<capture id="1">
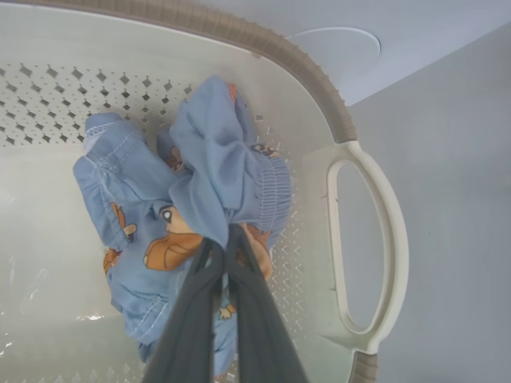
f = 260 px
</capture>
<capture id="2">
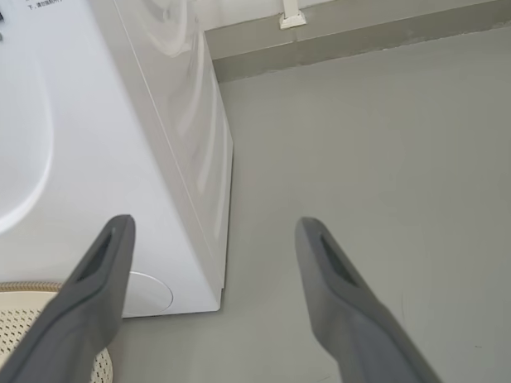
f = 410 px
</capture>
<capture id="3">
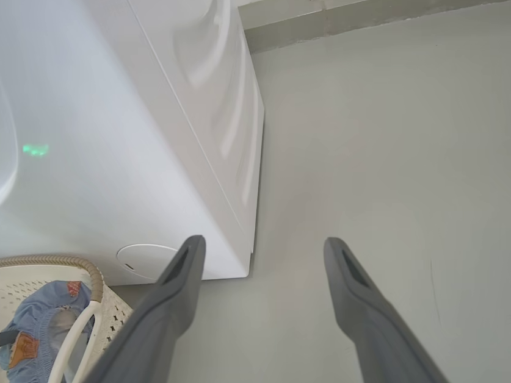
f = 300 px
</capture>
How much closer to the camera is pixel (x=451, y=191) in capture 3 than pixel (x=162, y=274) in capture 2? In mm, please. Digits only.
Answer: 78
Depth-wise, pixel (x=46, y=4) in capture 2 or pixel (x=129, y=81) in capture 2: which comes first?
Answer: pixel (x=46, y=4) in capture 2
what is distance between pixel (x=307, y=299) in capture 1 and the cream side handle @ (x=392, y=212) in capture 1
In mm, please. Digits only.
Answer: 68
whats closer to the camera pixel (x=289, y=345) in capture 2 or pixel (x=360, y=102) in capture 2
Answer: pixel (x=289, y=345) in capture 2
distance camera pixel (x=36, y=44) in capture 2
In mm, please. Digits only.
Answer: 304
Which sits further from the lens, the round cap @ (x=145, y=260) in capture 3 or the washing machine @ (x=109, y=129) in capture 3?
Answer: round cap
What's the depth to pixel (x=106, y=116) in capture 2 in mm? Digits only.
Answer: 350
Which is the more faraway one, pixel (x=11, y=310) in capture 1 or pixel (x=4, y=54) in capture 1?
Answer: pixel (x=11, y=310) in capture 1
